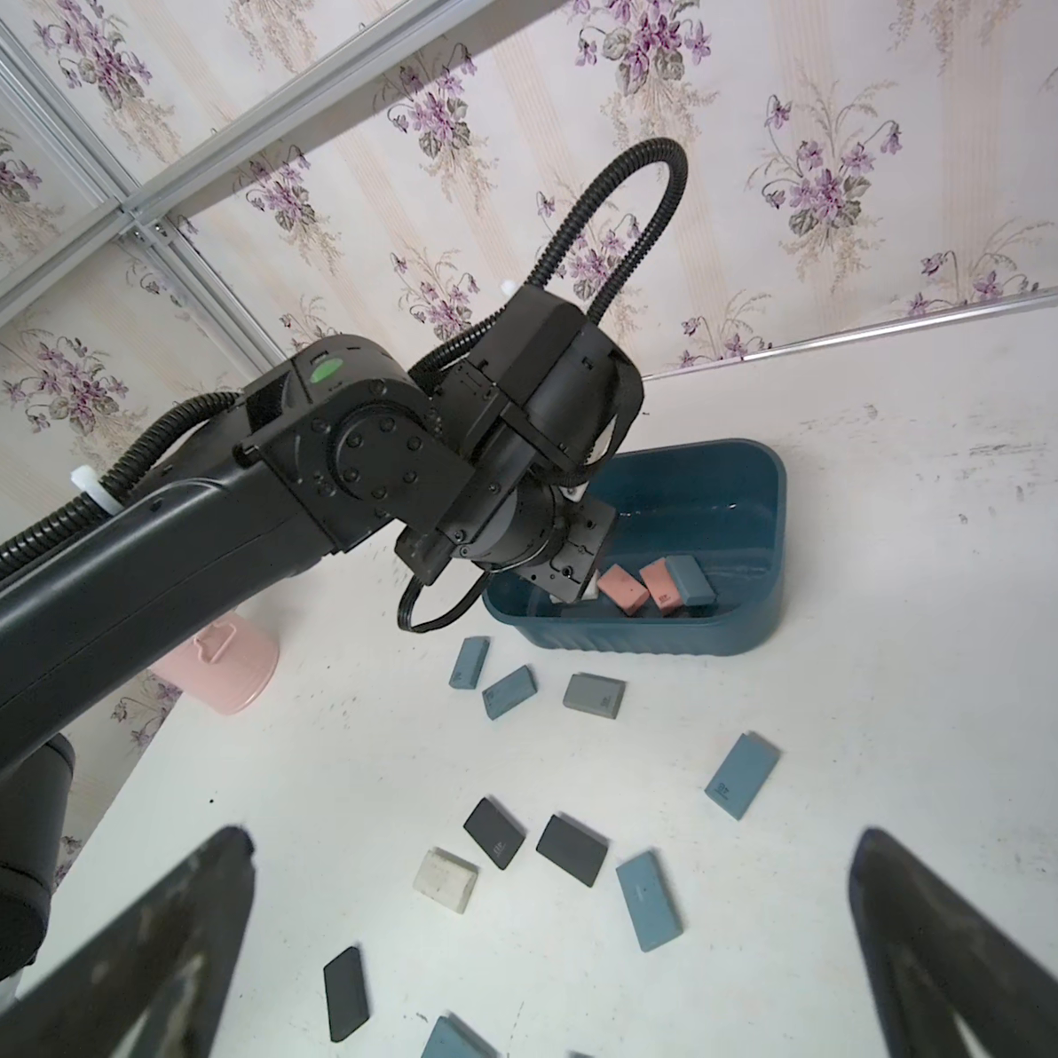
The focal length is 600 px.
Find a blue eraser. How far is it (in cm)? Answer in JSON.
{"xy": [750, 760], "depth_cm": 38.4}
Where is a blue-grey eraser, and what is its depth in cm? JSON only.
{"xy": [472, 656], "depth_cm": 54.5}
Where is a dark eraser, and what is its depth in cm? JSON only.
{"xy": [348, 997], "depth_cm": 40.6}
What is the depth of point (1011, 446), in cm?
44.3
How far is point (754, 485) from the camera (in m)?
0.49
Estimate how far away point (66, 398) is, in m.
0.71
